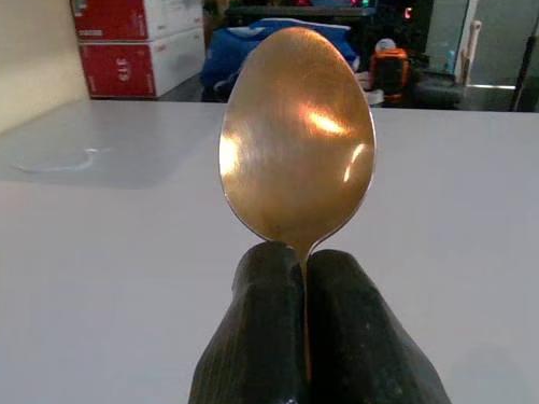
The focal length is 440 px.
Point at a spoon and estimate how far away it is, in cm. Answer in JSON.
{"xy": [297, 143], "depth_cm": 11.6}
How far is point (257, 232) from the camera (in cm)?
11.6
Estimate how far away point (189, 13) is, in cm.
97.5
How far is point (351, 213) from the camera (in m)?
0.114
